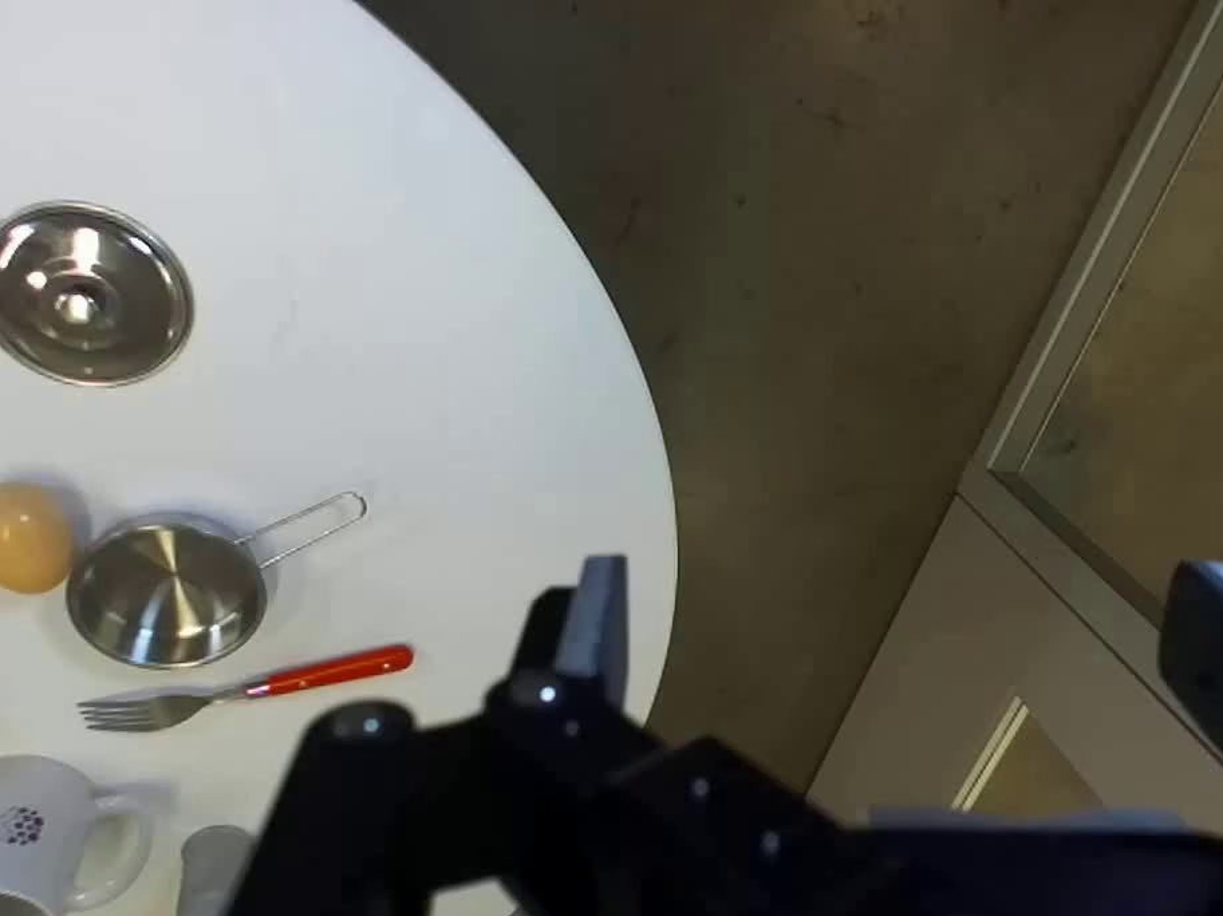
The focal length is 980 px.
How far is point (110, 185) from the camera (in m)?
0.448
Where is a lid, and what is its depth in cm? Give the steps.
Location: (83, 303)
Edges: (81, 204), (81, 383)
Size in the image = 383 - 204 = 179 px
Physical size ≈ 8.7 cm
Depth = focal length * physical size / size in the image = 980 * 8.7 / 179 = 47.6 cm
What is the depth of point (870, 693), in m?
1.580
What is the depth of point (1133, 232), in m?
1.305
